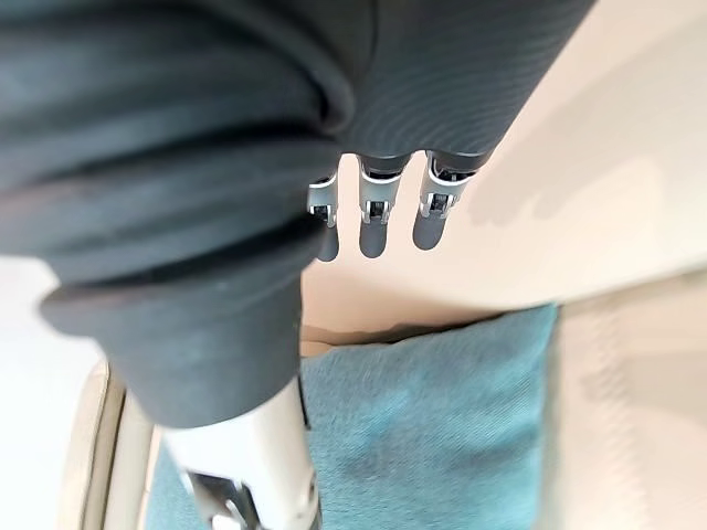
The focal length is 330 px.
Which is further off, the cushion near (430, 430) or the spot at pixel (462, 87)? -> The cushion near (430, 430) is further.
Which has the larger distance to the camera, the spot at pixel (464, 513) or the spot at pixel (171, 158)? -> The spot at pixel (464, 513), by depth.
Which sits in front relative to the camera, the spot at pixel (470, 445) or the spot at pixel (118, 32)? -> That would be the spot at pixel (118, 32).
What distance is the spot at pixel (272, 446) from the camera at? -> Its depth is about 79 millimeters.
